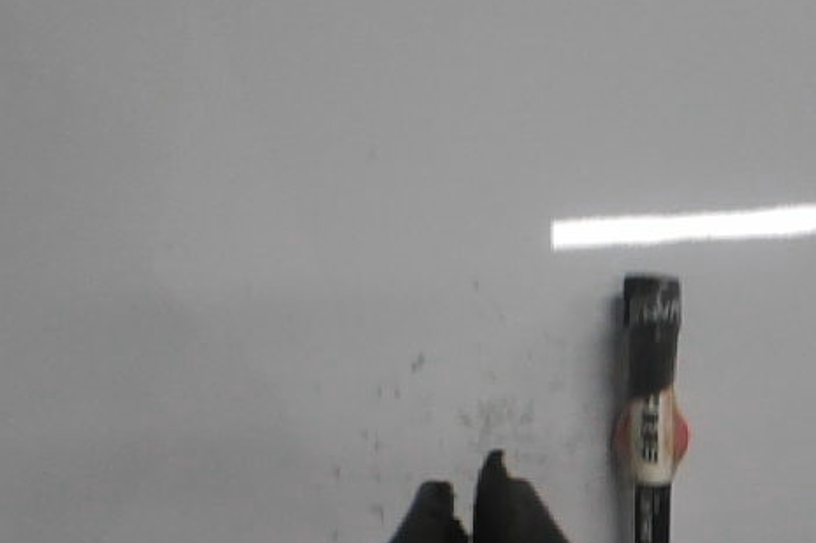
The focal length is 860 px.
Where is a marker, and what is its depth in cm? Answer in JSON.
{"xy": [651, 433], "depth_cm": 33.1}
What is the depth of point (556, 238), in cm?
35.1
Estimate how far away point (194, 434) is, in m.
0.359
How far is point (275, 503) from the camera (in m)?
0.362
